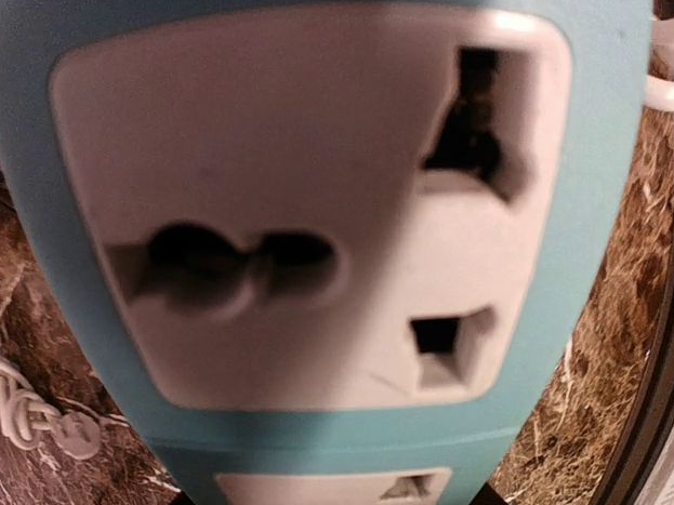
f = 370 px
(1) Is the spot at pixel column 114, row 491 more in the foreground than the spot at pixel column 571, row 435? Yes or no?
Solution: No.
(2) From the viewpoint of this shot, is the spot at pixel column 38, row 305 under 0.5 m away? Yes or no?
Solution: Yes.
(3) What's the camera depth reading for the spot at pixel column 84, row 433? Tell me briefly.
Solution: Roughly 0.192 m from the viewpoint.
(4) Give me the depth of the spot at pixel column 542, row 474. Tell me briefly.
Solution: Around 0.192 m.
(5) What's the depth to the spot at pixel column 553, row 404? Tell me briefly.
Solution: Around 0.183 m.
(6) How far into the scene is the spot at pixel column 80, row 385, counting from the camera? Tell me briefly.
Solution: The camera is 0.208 m from the spot at pixel column 80, row 385.
